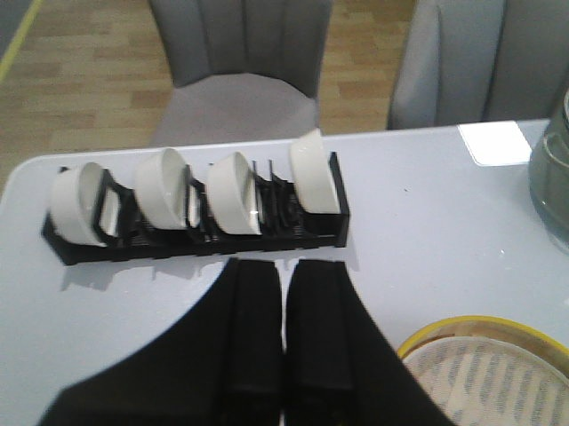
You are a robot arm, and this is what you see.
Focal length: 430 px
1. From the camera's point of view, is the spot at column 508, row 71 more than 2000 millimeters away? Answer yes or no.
No.
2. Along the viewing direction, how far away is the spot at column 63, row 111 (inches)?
Its depth is about 81.1 inches.
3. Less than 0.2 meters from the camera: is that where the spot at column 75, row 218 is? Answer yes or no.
No.
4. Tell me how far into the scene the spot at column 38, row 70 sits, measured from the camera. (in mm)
Roughly 2271 millimeters.
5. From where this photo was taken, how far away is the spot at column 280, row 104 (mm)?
I'd say 1308 millimeters.
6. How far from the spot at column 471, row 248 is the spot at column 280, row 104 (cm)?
The distance is about 81.2 centimeters.
